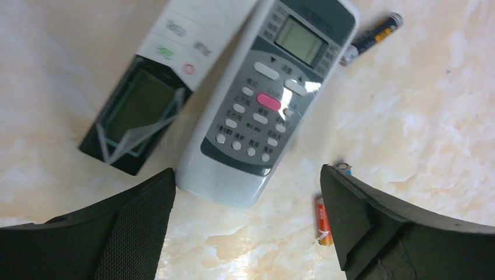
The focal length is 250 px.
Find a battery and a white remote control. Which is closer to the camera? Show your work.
Battery: at (325, 239), depth ~ 19.7 cm
White remote control: at (299, 32), depth ~ 12.6 cm
Depths: 12.6 < 19.7
Closer to the camera: white remote control
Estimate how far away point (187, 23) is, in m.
0.10
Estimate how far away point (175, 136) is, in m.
0.14
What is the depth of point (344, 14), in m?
0.13
